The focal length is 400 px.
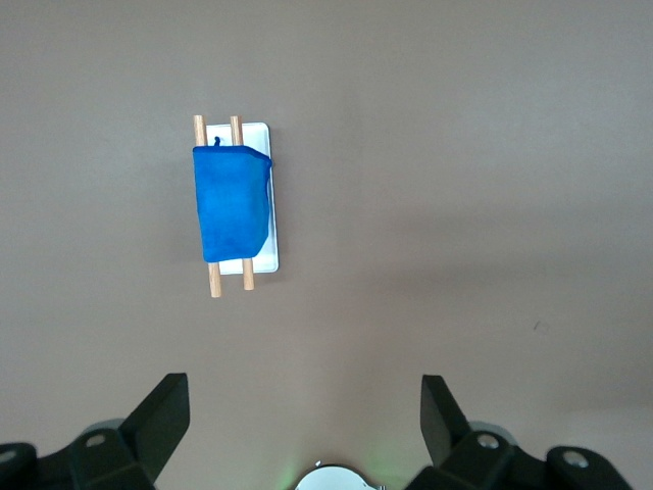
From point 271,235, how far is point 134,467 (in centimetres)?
56.5

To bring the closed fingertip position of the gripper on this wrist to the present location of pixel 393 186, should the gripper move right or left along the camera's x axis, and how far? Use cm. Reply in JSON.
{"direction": "right", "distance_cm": 11.4}

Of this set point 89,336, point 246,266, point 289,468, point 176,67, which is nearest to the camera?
point 246,266

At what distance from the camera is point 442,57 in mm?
614

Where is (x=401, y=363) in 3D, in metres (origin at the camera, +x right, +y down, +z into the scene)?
(0.126, 0.201, 0.694)

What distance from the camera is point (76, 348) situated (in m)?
0.681

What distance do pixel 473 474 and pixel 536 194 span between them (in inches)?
25.58

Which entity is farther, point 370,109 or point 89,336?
point 89,336

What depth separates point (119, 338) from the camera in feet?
2.229

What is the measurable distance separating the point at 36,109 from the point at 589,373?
1030 millimetres

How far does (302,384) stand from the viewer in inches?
27.46

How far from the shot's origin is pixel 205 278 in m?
0.666

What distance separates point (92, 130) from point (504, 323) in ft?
2.476

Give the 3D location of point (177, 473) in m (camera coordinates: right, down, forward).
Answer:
(-0.281, 0.412, 0.722)

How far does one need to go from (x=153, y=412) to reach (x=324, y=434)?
0.656 metres

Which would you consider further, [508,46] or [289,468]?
[289,468]

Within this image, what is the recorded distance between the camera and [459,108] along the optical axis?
2.055ft

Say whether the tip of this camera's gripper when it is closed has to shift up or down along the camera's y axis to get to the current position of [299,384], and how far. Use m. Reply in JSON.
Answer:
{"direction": "down", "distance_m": 0.176}

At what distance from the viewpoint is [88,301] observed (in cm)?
66.8

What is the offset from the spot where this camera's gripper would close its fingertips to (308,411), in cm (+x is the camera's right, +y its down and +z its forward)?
(-2.7, 22.9, 54.2)

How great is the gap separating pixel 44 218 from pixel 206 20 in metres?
0.414

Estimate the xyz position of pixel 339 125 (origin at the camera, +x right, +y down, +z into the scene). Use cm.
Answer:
(1.5, -19.8, 62.8)

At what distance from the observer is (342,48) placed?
2.000 feet

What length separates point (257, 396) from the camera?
0.700 meters

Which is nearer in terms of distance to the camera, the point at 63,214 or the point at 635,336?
the point at 63,214

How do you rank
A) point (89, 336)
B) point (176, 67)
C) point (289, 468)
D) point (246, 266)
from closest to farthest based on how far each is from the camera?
point (246, 266) → point (176, 67) → point (89, 336) → point (289, 468)

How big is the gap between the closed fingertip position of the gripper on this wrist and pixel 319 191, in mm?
505
